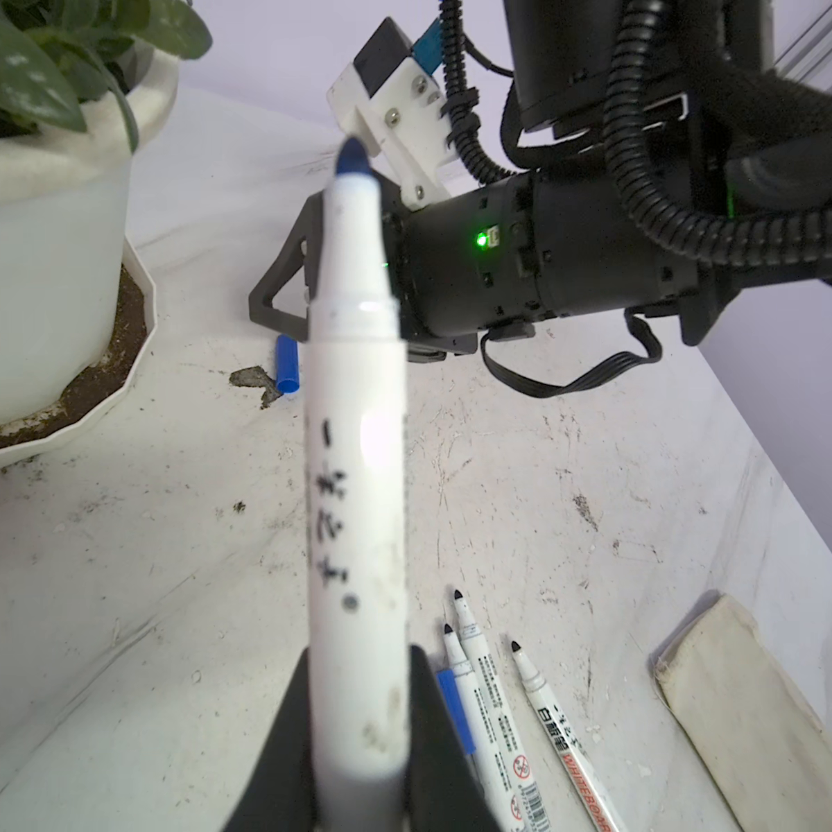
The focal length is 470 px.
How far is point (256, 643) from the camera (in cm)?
21.3
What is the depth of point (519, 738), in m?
0.247
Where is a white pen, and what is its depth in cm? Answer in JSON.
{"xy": [357, 348], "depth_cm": 5.8}
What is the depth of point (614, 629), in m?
0.310
